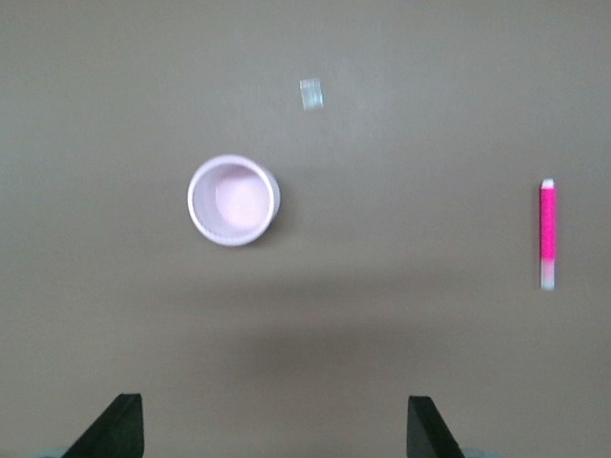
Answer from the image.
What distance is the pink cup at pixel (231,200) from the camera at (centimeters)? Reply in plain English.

The estimated depth of the pink cup at pixel (231,200) from the camera is 54.6 centimeters.

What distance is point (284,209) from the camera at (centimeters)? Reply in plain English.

The estimated depth of point (284,209) from the camera is 55.2 centimeters.

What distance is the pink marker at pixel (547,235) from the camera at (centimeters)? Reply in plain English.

The estimated depth of the pink marker at pixel (547,235) from the camera is 53.7 centimeters.

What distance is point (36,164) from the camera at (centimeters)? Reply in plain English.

The estimated depth of point (36,164) from the camera is 55.5 centimeters.

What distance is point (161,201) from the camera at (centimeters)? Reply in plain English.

The estimated depth of point (161,201) from the camera is 55.6 centimeters.

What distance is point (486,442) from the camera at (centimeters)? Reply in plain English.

The estimated depth of point (486,442) from the camera is 58.0 centimeters.

